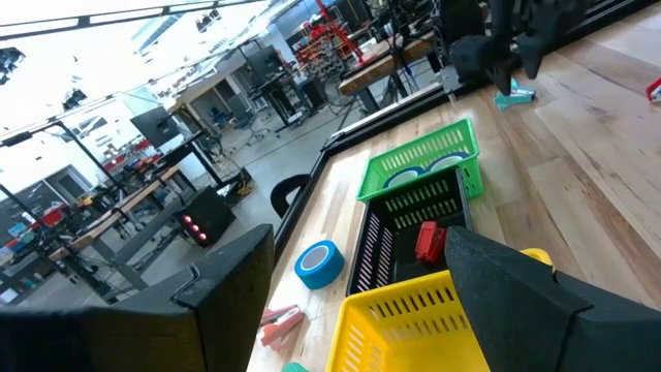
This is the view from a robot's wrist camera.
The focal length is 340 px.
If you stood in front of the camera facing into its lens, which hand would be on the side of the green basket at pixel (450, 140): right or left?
left

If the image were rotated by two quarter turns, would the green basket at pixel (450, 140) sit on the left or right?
left

